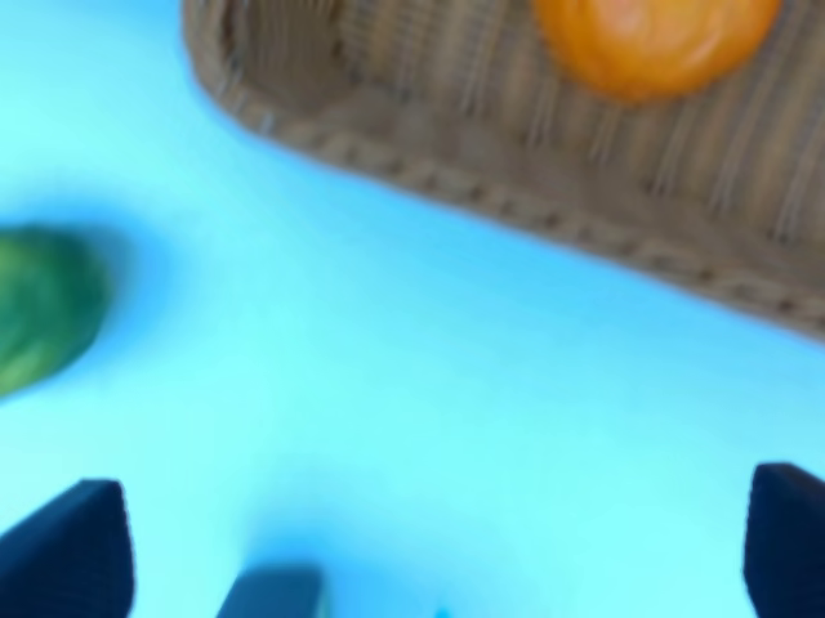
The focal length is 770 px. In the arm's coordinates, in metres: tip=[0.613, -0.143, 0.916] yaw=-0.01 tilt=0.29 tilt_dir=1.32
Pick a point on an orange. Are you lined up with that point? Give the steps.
Orange: pixel (637, 50)
Going straight down, the gripper lands at: (388, 342)
Offset right in the picture ≈ 0.071 m
Offset up in the picture ≈ 0.095 m
Picture right, in the arm's axes = (cos(yaw), sin(yaw)) = (cos(-0.01), sin(-0.01)) = (1.000, -0.010)
Picture up, in the arm's axes = (-sin(yaw), cos(yaw)) = (0.010, 1.000)
Move = offset right × picture right + offset up × picture up = 0.071 × (1.000, -0.010) + 0.095 × (0.010, 1.000) = (0.072, 0.094) m
Goal = tip + move = (0.613, -0.143) + (0.072, 0.094) = (0.685, -0.049) m
Distance to move = √(0.072² + 0.094²) = 0.118 m
Lined up (within 0.02 m)? 0.118 ≥ 0.02, so no
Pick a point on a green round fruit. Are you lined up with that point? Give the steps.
Green round fruit: pixel (56, 295)
Going straight down, the gripper lands at: (388, 342)
Offset right in the picture ≈ -0.107 m
Offset up in the picture ≈ 0.023 m
Picture right, in the arm's axes = (cos(yaw), sin(yaw)) = (cos(-0.01), sin(-0.01)) = (1.000, -0.010)
Picture up, in the arm's axes = (-sin(yaw), cos(yaw)) = (0.010, 1.000)
Move = offset right × picture right + offset up × picture up = -0.107 × (1.000, -0.010) + 0.023 × (0.010, 1.000) = (-0.107, 0.024) m
Goal = tip + move = (0.613, -0.143) + (-0.107, 0.024) = (0.506, -0.119) m
Distance to move = √((-0.107)² + 0.024²) = 0.110 m
Lined up (within 0.02 m)? 0.110 ≥ 0.02, so no
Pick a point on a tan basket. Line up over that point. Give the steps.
Tan basket: pixel (436, 97)
Going straight down, the gripper lands at: (388, 342)
Offset right in the picture ≈ 0.017 m
Offset up in the picture ≈ 0.089 m
Picture right, in the arm's axes = (cos(yaw), sin(yaw)) = (cos(-0.01), sin(-0.01)) = (1.000, -0.010)
Picture up, in the arm's axes = (-sin(yaw), cos(yaw)) = (0.010, 1.000)
Move = offset right × picture right + offset up × picture up = 0.017 × (1.000, -0.010) + 0.089 × (0.010, 1.000) = (0.018, 0.089) m
Goal = tip + move = (0.613, -0.143) + (0.018, 0.089) = (0.631, -0.054) m
Distance to move = √(0.018² + 0.089²) = 0.091 m
Lined up to begin with (within 0.02 m)? 0.091 ≥ 0.02, so no
